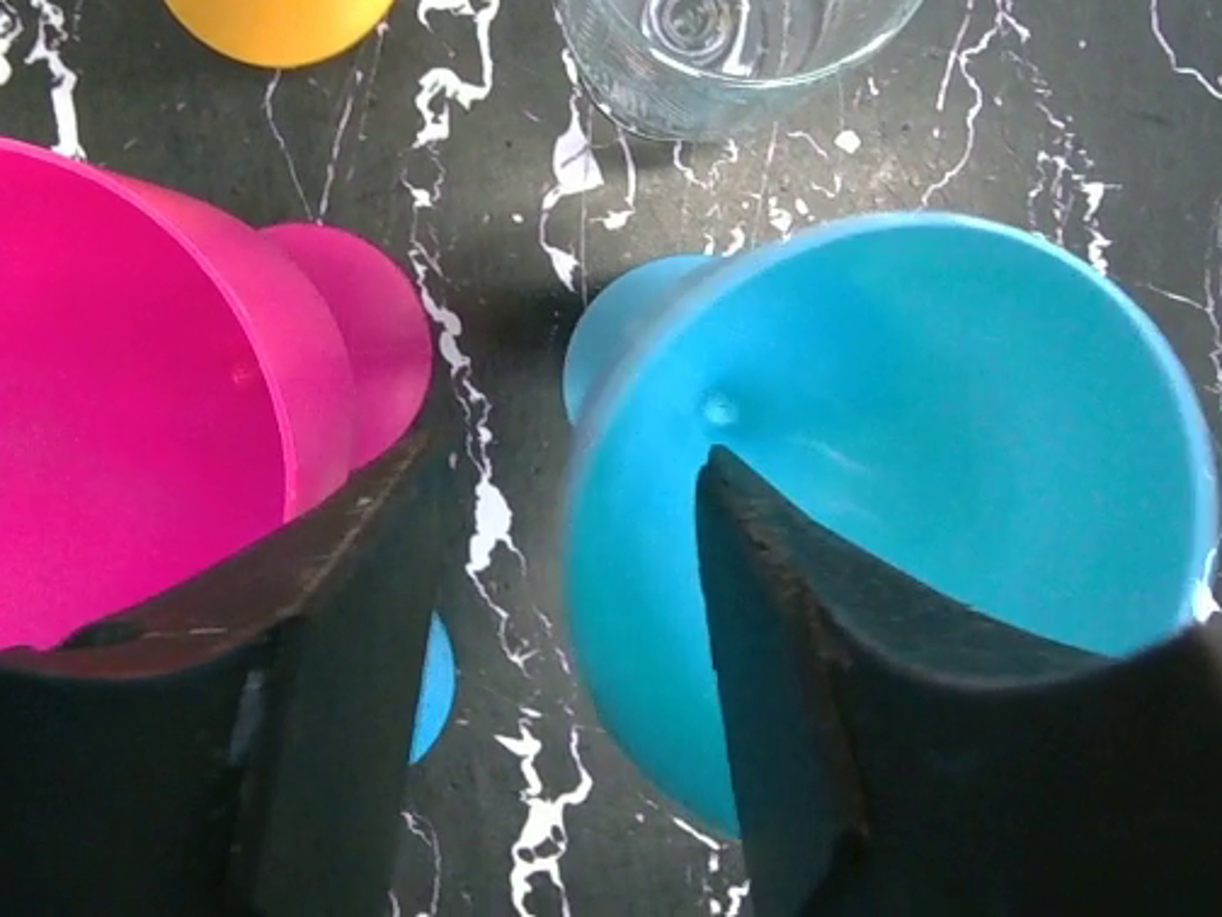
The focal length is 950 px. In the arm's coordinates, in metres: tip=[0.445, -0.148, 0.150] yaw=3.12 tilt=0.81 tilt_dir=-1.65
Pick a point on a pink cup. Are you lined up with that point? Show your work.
Pink cup: pixel (98, 382)
Spot straight below the gripper: (567, 462)
Offset right in the image ≈ -0.091 m
Offset up in the image ≈ 0.008 m
Image right, in the arm's axes = (cos(yaw), sin(yaw)) = (cos(3.12), sin(3.12)) = (-1.000, 0.022)
Image up, in the arm's axes = (-sin(yaw), cos(yaw)) = (-0.022, -1.000)
Move = offset right · image right + offset up · image up = -0.091 · (-1.000, 0.022) + 0.008 · (-0.022, -1.000) = (0.091, -0.010) m
Target = tip + move = (0.445, -0.148) + (0.091, -0.010) = (0.536, -0.158) m
Length of the move = √(0.091² + (-0.010)²) = 0.092 m
Lined up (within 0.02 m)? 0.092 ≥ 0.02, so no
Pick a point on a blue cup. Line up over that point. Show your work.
Blue cup: pixel (939, 382)
Spot straight below the gripper: (567, 462)
Offset right in the image ≈ 0.055 m
Offset up in the image ≈ 0.013 m
Image right, in the arm's axes = (cos(yaw), sin(yaw)) = (cos(3.12), sin(3.12)) = (-1.000, 0.022)
Image up, in the arm's axes = (-sin(yaw), cos(yaw)) = (-0.022, -1.000)
Move = offset right · image right + offset up · image up = 0.055 · (-1.000, 0.022) + 0.013 · (-0.022, -1.000) = (-0.055, -0.012) m
Target = tip + move = (0.445, -0.148) + (-0.055, -0.012) = (0.390, -0.160) m
Length of the move = √((-0.055)² + (-0.012)²) = 0.056 m
Lined up before the move (within 0.02 m)? 0.056 ≥ 0.02, so no
